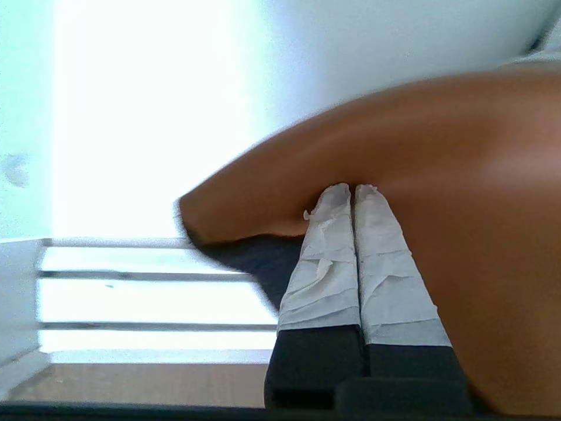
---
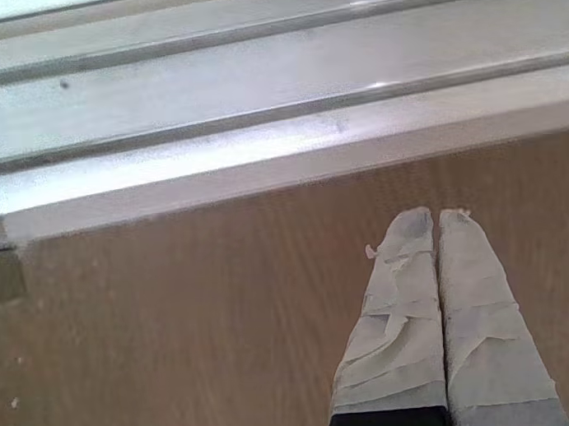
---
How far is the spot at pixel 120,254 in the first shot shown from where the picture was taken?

30.3cm

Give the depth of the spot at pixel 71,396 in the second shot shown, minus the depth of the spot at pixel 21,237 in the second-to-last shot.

6.5cm

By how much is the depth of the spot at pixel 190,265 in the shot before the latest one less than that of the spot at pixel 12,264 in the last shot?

4.7cm

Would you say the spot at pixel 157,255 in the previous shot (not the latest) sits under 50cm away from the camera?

yes

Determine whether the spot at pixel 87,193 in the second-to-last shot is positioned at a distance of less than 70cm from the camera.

yes

